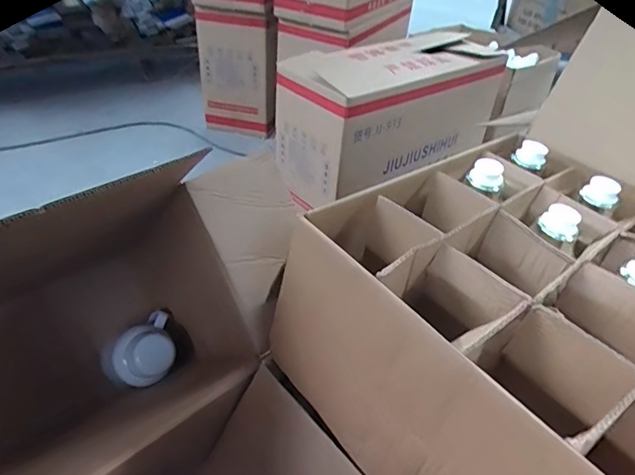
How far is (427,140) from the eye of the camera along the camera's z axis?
159.3 cm

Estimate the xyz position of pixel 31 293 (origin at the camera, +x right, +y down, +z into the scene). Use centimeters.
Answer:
(-58.3, 11.4, 94.7)

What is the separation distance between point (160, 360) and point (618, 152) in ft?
2.859

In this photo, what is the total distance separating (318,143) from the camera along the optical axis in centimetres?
138.1

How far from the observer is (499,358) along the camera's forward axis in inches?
20.25

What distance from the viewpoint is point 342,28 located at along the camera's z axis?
188.2 cm

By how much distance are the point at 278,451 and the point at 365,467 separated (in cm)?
11.5

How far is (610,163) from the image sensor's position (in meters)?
0.705

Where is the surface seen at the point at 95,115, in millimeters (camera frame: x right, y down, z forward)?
(-997, -550, 2085)

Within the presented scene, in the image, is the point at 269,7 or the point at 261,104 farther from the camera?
the point at 261,104

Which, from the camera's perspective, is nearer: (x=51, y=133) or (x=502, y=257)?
(x=502, y=257)

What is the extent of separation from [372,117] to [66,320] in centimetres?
93.4

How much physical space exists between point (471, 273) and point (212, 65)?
2123 mm

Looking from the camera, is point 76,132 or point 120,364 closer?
point 120,364

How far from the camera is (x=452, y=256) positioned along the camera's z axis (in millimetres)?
537

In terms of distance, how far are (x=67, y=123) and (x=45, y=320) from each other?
136.4 cm

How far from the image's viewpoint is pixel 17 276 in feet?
2.913

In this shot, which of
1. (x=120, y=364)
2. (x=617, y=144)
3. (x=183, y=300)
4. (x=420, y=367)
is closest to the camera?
(x=420, y=367)

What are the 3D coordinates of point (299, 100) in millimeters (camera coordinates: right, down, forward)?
(-51, -391, 1322)

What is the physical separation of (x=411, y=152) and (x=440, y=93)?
0.675 feet

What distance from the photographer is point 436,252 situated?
0.538m

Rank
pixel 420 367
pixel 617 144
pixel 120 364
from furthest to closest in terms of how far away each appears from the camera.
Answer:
pixel 120 364 > pixel 617 144 > pixel 420 367

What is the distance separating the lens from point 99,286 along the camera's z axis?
1010 mm
